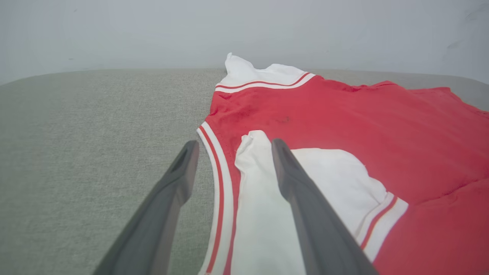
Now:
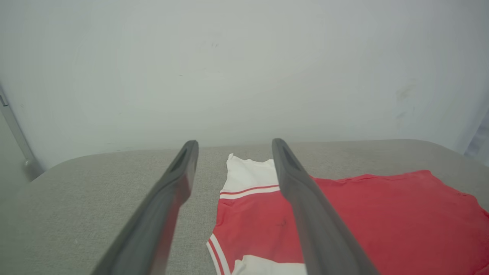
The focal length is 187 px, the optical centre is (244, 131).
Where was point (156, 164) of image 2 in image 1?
[131, 92]
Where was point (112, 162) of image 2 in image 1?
[65, 87]
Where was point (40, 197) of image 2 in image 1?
out of view
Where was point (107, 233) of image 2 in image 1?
[50, 220]
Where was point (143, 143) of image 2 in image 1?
[118, 59]
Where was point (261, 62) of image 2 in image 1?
out of view
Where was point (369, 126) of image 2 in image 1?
[415, 55]
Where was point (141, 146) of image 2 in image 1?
[115, 63]
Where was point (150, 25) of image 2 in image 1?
out of view
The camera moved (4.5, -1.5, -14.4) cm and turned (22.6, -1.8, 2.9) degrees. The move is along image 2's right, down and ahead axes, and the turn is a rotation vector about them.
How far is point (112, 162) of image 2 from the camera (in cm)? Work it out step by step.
In image 1: (65, 87)
Lens distortion: too large to triangulate
Depth ≈ 41.9 cm
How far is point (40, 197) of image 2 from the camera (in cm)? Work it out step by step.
In image 1: out of view, so can't triangulate
Depth ≈ 31.1 cm
